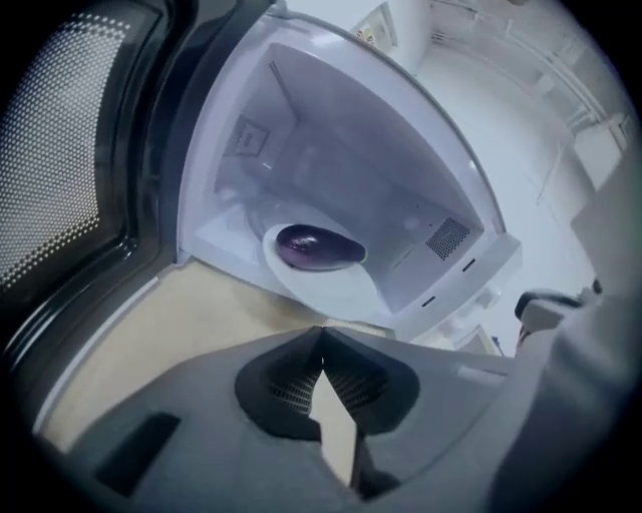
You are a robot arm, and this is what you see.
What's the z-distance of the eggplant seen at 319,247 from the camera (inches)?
The depth is 5.6 in.
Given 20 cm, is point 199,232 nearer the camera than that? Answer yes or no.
yes
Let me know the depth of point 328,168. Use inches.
Roughly 12.7 in.
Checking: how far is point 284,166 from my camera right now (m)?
0.314 m from the camera.
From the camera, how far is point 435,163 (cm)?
Around 10.7 cm.
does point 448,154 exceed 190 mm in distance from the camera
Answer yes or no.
no
